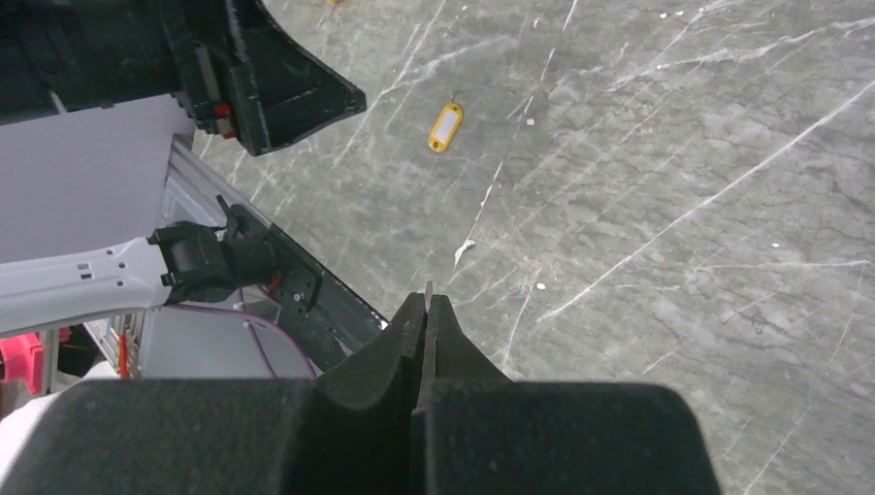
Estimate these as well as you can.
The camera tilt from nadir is 35 degrees.
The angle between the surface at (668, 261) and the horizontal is 0 degrees.
